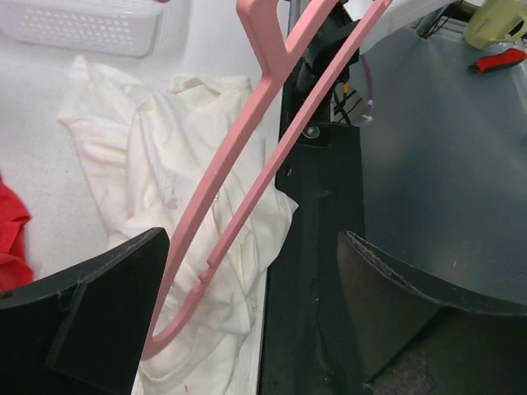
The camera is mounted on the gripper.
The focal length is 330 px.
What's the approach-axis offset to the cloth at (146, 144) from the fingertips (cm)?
roughly 20.4 centimeters
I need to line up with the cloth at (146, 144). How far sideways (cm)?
left: 13.1 centimeters
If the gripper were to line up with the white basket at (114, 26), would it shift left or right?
left
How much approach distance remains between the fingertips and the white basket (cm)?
roughly 37.7 centimeters
